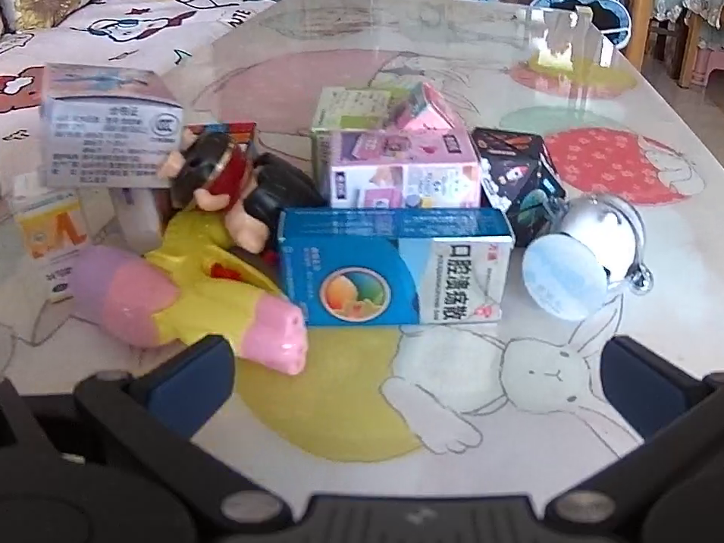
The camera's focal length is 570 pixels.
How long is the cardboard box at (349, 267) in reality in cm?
10.2 centimetres.
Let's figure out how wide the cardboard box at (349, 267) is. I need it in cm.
5.2 centimetres.
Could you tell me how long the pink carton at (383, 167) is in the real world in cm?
6.9 centimetres.
